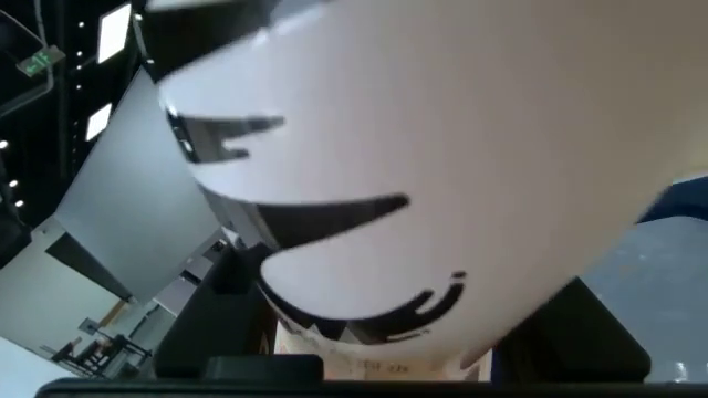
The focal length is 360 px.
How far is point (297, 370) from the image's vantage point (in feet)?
0.207

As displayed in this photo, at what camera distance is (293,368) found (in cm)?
6.4
